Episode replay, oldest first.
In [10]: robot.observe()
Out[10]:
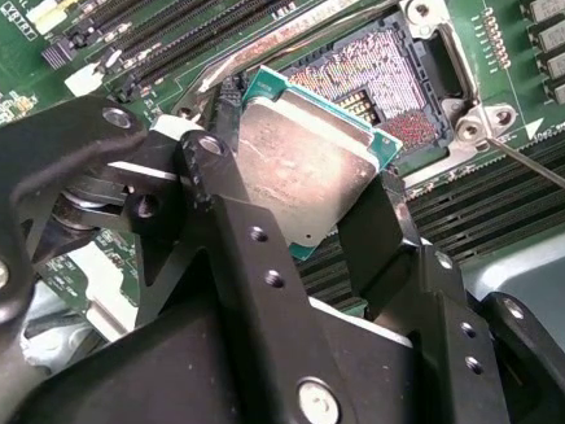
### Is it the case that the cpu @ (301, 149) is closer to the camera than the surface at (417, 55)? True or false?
true

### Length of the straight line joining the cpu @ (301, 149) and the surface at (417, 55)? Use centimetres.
5.4 centimeters

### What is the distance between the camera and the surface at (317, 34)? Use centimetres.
13.5 centimeters

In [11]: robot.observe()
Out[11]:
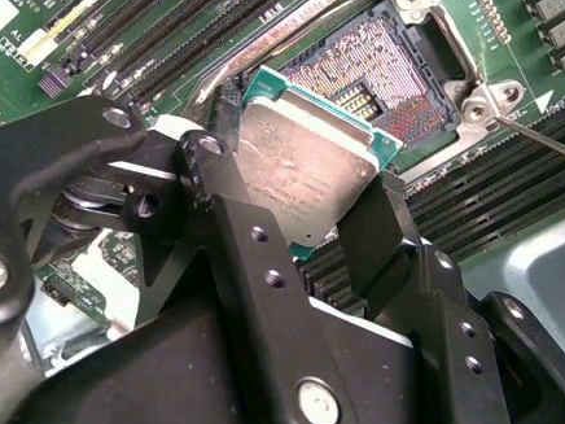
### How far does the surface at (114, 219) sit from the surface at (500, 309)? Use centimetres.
8.7 centimeters

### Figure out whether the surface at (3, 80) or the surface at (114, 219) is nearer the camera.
the surface at (114, 219)

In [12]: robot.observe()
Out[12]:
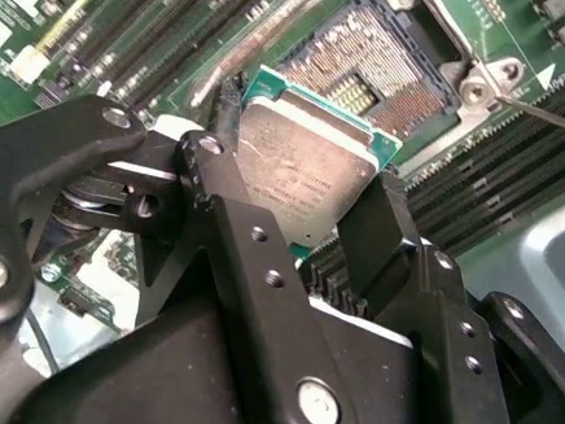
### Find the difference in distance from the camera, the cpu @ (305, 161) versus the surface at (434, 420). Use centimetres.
6.3 centimeters

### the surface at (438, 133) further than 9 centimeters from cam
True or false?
true

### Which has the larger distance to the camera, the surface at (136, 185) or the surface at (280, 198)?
the surface at (280, 198)

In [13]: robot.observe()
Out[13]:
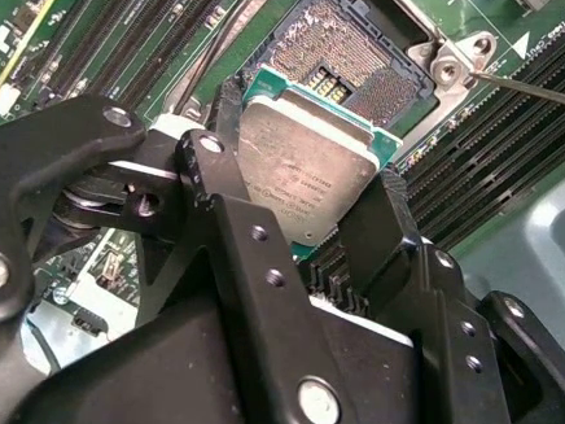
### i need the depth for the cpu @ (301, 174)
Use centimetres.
14.2 centimeters

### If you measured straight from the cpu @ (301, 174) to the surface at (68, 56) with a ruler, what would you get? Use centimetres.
8.3 centimeters

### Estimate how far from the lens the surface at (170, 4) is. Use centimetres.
14.9 centimeters

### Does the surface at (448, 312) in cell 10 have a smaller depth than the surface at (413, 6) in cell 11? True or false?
true

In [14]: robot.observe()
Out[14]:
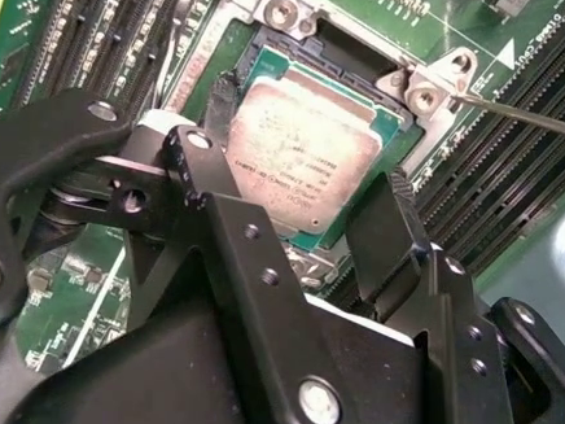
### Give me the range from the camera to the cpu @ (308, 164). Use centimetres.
14.6 centimeters

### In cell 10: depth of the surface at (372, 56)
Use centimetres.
16.0 centimeters

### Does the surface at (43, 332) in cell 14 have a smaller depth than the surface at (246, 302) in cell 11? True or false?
false

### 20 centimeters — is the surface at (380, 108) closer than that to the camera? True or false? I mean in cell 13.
true

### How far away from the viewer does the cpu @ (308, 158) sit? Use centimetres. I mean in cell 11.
14.1 centimeters

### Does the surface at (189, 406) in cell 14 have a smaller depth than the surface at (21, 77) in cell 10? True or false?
true

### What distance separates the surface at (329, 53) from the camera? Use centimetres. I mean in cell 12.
15.7 centimeters

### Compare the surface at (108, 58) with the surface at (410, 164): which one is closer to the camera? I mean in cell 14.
the surface at (108, 58)

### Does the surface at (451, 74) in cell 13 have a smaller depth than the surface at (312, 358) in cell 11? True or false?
false

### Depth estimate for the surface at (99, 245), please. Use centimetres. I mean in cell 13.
20.2 centimeters

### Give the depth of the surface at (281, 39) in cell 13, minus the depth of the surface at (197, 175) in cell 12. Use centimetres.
5.3 centimeters

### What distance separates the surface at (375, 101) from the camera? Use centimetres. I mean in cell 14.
14.3 centimeters

